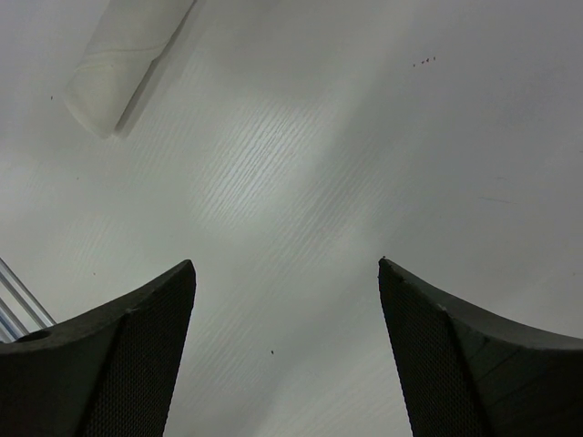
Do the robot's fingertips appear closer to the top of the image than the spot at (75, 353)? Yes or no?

yes

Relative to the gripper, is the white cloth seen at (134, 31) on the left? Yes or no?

yes

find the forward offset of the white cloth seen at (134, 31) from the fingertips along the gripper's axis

8.2 inches

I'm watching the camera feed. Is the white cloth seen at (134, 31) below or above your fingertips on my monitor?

above

